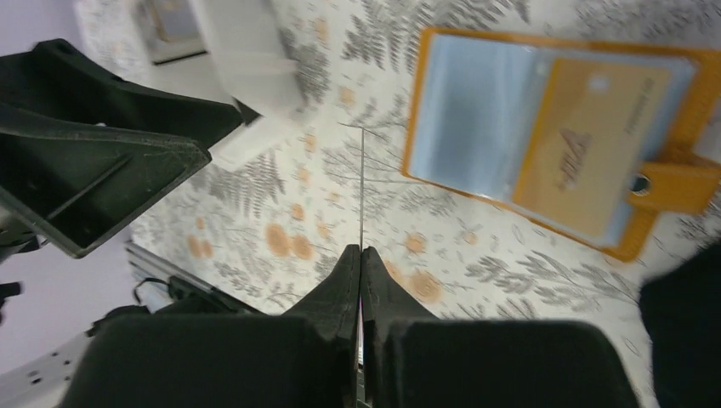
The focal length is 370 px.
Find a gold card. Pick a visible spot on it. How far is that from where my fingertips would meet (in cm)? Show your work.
Where the fingertips would meet: at (362, 253), depth ≈ 14.9 cm
Gold card: at (604, 95), depth ≈ 17.9 cm
Forward = object depth − fingertip depth = 17.9 − 14.9 = 3.0 cm
Right of the fingertips ≈ 11.9 cm
Down from the fingertips ≈ -7.4 cm
Total distance = √(forward² + right² + down²) = √(3.0² + 11.9² + (-7.4)²) = 14.3 cm
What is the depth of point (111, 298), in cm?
75.5
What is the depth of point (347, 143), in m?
0.315
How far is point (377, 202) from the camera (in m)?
0.313
